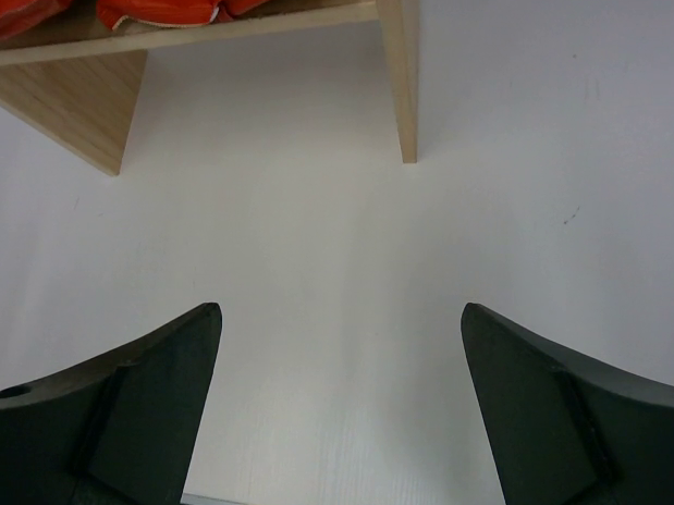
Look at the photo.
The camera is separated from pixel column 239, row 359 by 450 millimetres.
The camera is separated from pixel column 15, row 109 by 426 millimetres.
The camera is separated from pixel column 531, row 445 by 95 millimetres.
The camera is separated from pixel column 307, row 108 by 527 millimetres.
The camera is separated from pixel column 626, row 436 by 63 millimetres.
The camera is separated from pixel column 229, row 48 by 585 millimetres.
